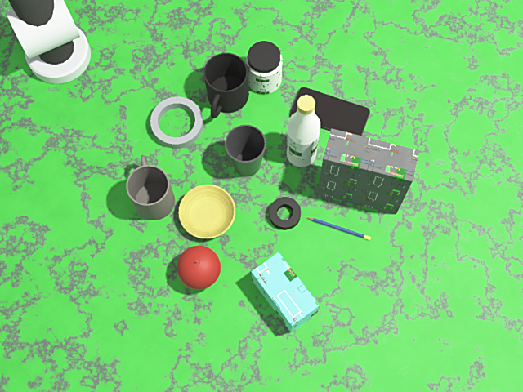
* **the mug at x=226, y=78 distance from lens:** 164 centimetres
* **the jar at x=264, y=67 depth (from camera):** 154 centimetres
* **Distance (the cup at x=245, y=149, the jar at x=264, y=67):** 17 centimetres
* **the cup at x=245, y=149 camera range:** 158 centimetres
